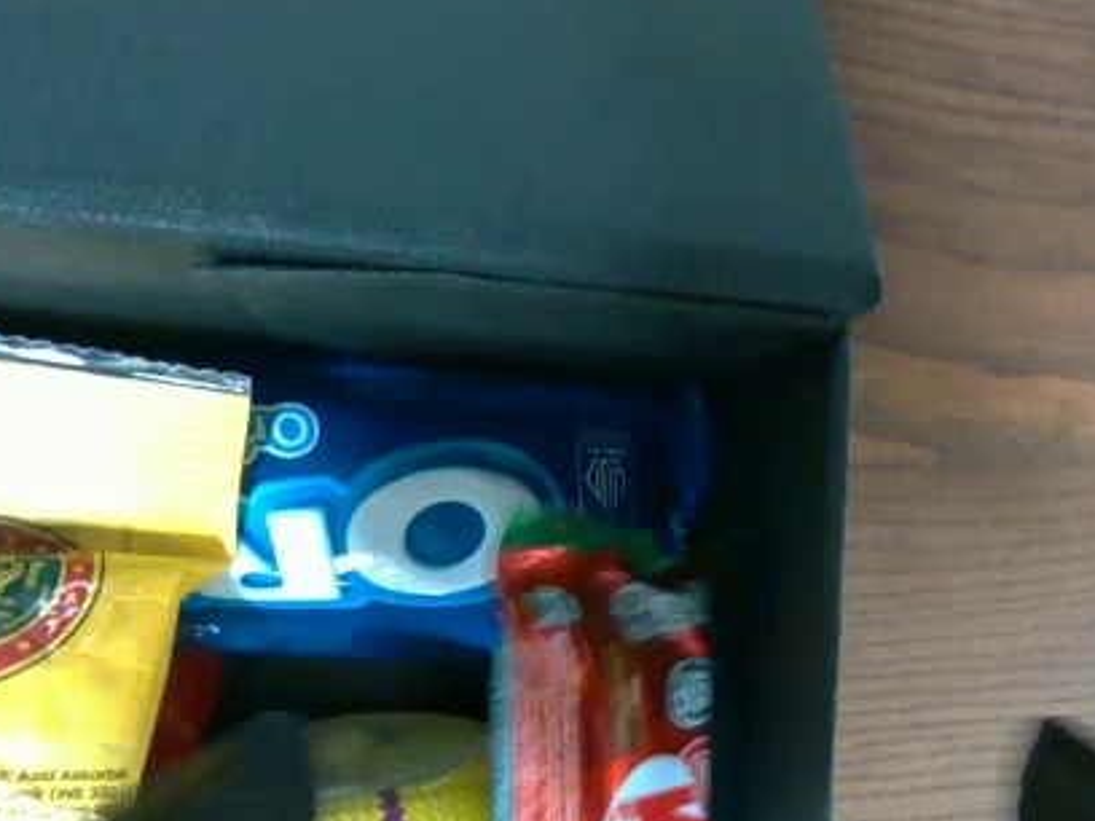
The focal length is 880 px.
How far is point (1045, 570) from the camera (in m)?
0.208
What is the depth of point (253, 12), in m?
0.104
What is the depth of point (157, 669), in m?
0.114
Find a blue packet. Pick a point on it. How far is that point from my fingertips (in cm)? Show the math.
Where the fingertips would meet: pixel (649, 763), depth ~ 9.5 cm
Blue packet: pixel (403, 454), depth ~ 13.5 cm
Forward = object depth - fingertip depth = 13.5 - 9.5 = 4.0 cm
Right of the fingertips ~ -3.8 cm
Down from the fingertips ~ -3.4 cm
Total distance = sqrt(forward**2 + right**2 + down**2) = sqrt(4.0**2 + (-3.8)**2 + (-3.4)**2) = 6.5 cm
